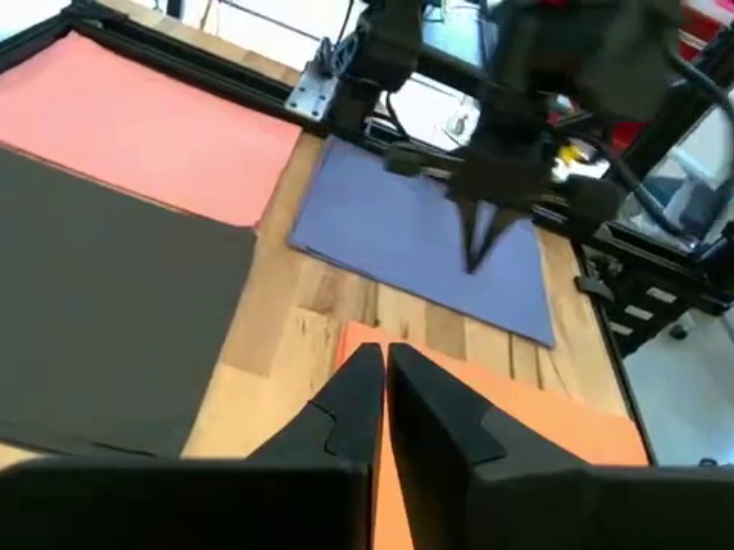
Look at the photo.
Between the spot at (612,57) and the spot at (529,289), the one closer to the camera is the spot at (612,57).
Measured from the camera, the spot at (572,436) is 18 in away.
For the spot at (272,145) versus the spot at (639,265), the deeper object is the spot at (639,265).
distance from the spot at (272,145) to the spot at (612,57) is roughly 16 in
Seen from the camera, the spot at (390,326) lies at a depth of 19 in.
